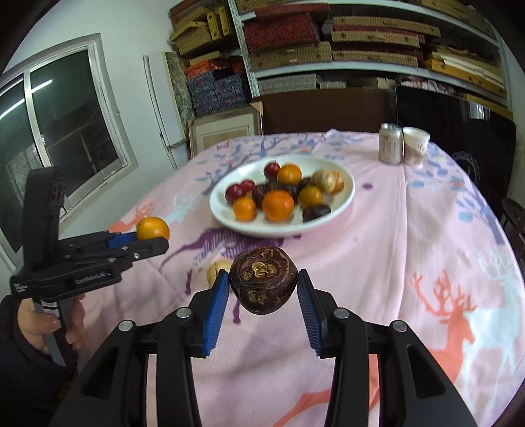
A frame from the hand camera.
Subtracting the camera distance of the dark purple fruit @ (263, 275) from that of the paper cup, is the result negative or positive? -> positive
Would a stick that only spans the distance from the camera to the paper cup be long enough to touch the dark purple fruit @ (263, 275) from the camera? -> yes
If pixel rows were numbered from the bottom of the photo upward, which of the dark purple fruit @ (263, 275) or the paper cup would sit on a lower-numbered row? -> the dark purple fruit
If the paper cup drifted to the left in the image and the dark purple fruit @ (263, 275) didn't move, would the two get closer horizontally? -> yes
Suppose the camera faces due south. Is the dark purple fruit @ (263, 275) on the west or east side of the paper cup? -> east
